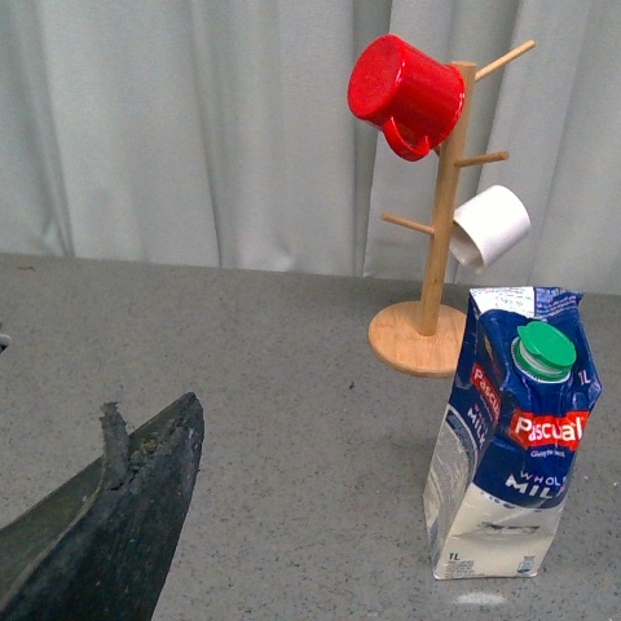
Viewing the camera frame through a mirror by mistake, on which side of the gripper would the cup seem to be, right or left?
1) left 2) right
1)
To bring the cup within the gripper's grasp, should the gripper travel toward the camera image's left side?
1) no 2) yes
1)
If you index the photo as a matrix with rows counted from the top, does the cup sit in a later row than the red mug?
1) no 2) yes
2)
